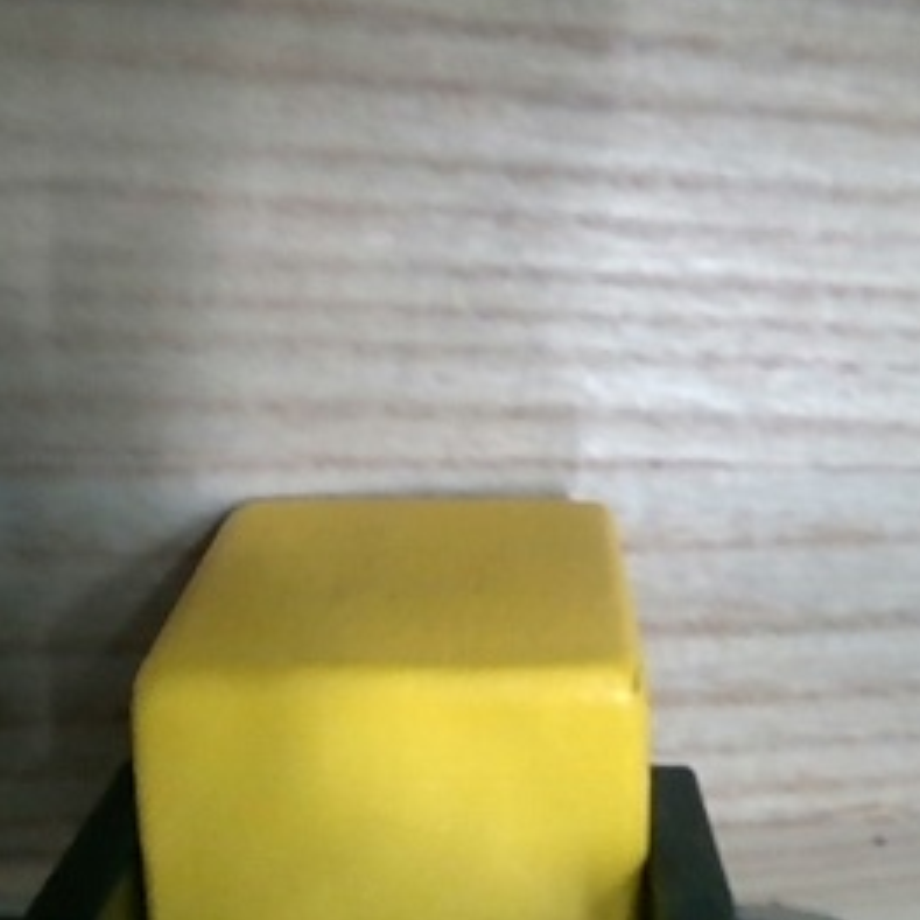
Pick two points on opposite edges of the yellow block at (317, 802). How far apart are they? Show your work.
Real size: about 4.9 cm
Edge pixels: (141, 802), (645, 802)
Size in pixels = 645 - 141 = 504 px
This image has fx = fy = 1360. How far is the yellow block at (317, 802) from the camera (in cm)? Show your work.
Depth = focal length * real size / size in pixels = 1360 * 4.9 / 504 = 13.2 cm
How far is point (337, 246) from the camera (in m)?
0.171
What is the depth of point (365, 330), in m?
0.174
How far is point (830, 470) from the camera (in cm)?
19.0
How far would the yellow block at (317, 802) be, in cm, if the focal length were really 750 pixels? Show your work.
Depth = focal length * real size / size in pixels = 750 * 4.9 / 504 = 7.3 cm
